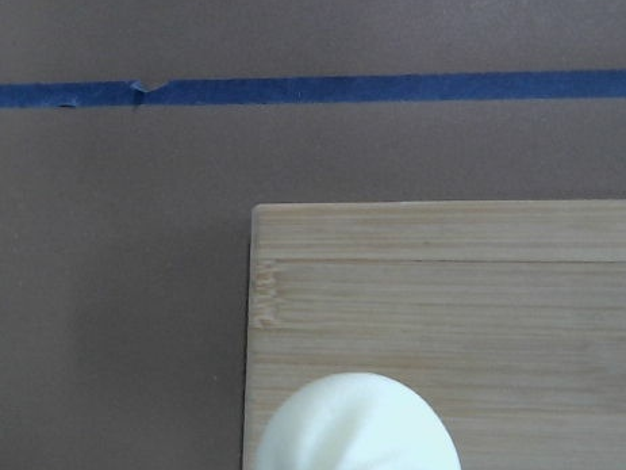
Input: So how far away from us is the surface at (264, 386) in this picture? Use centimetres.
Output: 20.5 centimetres
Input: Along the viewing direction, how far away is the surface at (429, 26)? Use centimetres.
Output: 23.4 centimetres
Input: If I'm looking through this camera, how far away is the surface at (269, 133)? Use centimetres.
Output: 23.5 centimetres
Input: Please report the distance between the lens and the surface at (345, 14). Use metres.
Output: 0.238 metres
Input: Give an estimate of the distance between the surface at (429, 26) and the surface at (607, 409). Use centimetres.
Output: 14.5 centimetres
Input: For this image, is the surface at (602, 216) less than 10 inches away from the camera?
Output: yes
